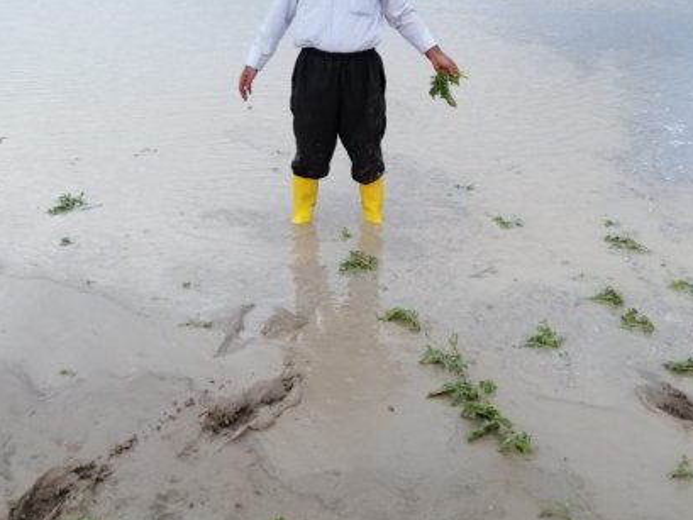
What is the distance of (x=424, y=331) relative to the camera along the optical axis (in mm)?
4583

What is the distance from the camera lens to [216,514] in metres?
3.28

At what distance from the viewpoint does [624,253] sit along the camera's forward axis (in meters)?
5.43

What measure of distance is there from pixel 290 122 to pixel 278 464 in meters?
4.89

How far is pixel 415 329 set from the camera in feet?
15.0

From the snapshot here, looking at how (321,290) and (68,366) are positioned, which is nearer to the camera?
(68,366)

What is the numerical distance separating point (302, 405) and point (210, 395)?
423 mm

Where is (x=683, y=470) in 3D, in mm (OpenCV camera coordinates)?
(1309, 811, 3478)

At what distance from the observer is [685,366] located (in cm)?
420

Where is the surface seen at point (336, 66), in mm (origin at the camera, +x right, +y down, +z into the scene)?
(-60, -1149, 5164)

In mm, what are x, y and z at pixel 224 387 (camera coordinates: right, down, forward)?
(-558, 577, 4089)

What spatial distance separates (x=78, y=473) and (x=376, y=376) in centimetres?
140

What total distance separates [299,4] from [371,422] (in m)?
2.58

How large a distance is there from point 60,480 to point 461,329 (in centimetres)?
210

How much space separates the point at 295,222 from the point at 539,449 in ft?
8.78

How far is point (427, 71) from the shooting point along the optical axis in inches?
390

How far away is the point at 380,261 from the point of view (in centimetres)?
537

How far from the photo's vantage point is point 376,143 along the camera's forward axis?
17.9ft

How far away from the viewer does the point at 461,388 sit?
13.1 ft
